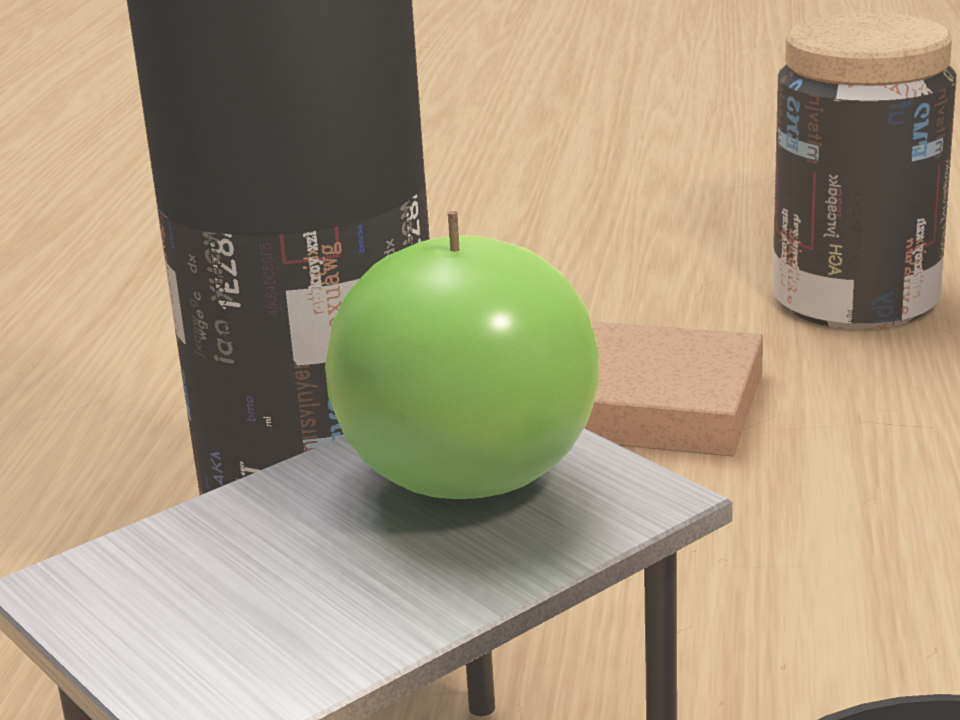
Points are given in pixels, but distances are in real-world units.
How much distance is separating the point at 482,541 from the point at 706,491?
6.3cm

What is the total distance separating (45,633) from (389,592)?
0.271ft

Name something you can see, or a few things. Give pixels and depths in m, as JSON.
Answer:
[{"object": "jar", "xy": [862, 169], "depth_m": 0.741}]

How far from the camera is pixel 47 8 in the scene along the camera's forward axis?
4.852 feet

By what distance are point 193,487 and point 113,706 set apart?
0.316 meters

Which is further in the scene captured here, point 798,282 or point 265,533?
point 798,282

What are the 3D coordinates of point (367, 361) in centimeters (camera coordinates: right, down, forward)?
(-2.8, 0.0, 40.9)

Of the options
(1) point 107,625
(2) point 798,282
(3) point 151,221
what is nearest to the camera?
(1) point 107,625

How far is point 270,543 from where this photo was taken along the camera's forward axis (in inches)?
16.73

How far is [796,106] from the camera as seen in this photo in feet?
2.456

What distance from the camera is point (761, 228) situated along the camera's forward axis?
90.5cm

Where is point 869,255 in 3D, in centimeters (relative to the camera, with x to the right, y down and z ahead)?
(17.9, -4.8, 75.8)

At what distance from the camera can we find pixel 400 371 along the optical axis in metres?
0.404

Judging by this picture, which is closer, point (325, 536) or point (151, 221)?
point (325, 536)

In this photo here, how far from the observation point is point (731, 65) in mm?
1196

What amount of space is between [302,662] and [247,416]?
16.7cm

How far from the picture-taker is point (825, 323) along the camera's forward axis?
0.783m

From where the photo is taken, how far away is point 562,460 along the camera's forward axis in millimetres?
456
